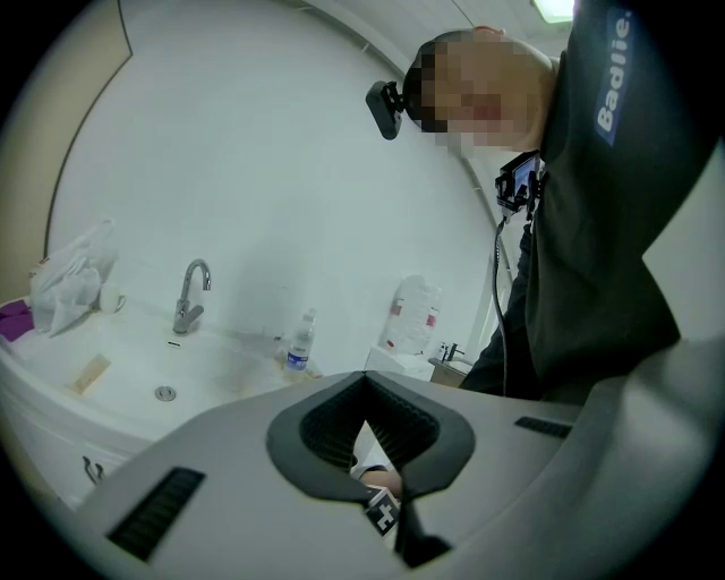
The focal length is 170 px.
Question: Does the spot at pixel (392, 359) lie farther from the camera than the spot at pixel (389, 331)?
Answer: No

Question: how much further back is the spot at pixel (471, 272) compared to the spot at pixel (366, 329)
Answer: 753 millimeters

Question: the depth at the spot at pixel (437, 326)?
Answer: 1503 millimeters

